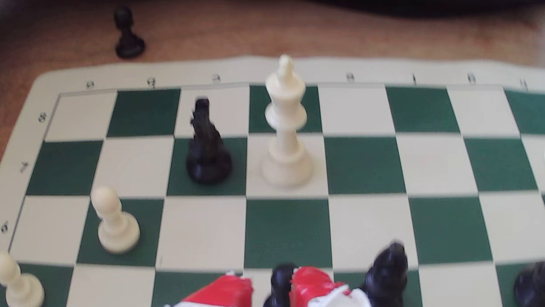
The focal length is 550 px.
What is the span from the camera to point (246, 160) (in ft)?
0.86

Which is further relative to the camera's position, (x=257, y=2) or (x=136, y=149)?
(x=257, y=2)

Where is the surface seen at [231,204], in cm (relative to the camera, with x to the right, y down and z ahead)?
(-1.8, 2.3, 24.6)

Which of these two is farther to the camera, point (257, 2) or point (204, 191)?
point (257, 2)

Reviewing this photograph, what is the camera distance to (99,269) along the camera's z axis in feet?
0.73

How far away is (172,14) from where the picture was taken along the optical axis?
0.35 m

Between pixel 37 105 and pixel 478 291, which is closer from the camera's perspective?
pixel 478 291

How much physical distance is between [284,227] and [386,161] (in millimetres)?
62

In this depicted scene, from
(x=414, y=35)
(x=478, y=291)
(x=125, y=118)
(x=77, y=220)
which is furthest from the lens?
(x=414, y=35)

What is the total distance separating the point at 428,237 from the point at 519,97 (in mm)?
121

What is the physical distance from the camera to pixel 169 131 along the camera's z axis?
0.903 feet

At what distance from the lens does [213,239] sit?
23.4 centimetres

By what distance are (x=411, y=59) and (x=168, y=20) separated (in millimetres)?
155

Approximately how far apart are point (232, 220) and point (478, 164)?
0.411 feet

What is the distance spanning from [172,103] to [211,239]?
0.292 ft

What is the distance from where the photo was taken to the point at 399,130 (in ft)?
0.90

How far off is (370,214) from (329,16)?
0.15 metres

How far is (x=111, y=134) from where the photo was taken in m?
0.28

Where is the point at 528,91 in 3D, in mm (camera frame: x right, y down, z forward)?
(156, -39, 295)

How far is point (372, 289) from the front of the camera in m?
0.19

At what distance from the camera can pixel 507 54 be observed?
31.8 cm

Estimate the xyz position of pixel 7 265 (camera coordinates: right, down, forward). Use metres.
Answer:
(-0.105, 0.044, 0.192)

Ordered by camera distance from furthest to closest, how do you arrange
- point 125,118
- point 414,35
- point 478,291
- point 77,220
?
point 414,35 → point 125,118 → point 77,220 → point 478,291
